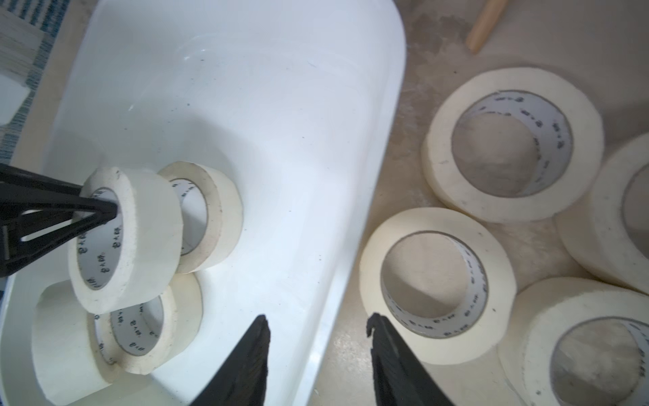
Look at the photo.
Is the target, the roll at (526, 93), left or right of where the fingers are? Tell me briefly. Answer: The roll at (526, 93) is positioned to the gripper's right.
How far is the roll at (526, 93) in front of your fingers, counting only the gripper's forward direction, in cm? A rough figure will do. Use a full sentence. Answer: Only counting the approach direction, the roll at (526, 93) is forward of the fingertip plane by 14cm.
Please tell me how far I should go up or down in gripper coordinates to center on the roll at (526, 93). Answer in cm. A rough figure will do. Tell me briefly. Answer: Move the gripper 8cm up.
